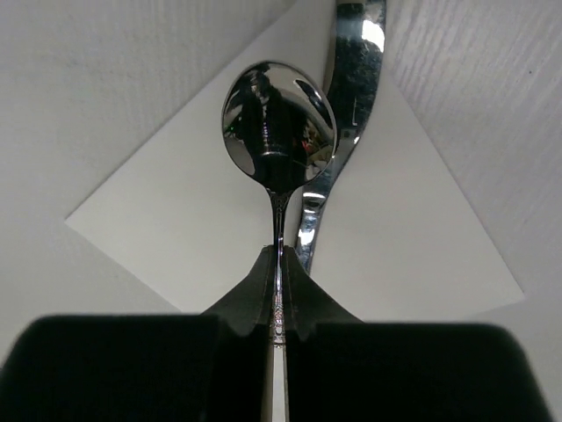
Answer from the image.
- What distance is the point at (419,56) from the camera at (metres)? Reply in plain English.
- From where the picture was taken, the point at (419,56) is about 0.130 metres away.
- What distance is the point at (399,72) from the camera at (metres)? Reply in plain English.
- From where the picture was taken, the point at (399,72) is about 0.135 metres away.
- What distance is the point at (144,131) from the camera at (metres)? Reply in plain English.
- From where the picture was taken, the point at (144,131) is about 0.166 metres away.
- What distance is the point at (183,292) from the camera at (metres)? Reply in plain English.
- From where the picture was taken, the point at (183,292) is about 0.241 metres away.
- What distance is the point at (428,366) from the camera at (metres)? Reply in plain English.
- From where the picture was taken, the point at (428,366) is about 0.031 metres away.
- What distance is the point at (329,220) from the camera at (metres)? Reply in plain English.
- From where the picture was taken, the point at (329,220) is about 0.185 metres away.
